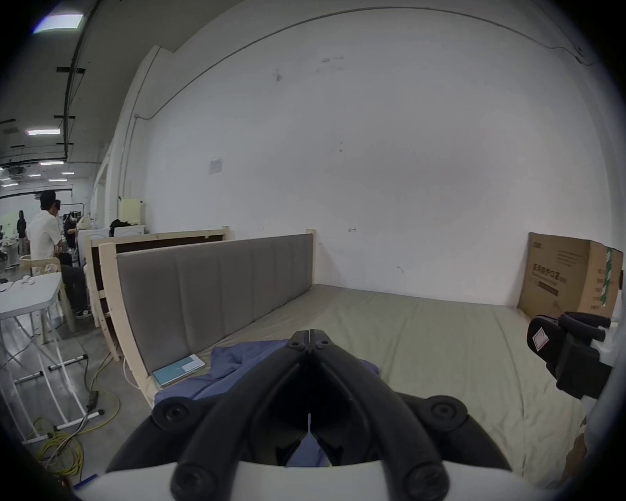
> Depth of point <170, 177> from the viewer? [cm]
213.0 centimeters
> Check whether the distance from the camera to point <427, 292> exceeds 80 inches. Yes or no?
no
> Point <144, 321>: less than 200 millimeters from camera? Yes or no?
no
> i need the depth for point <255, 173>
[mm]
1513 millimeters
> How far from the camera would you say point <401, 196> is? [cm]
109.6 centimeters
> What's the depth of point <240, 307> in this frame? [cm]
70.8 centimeters
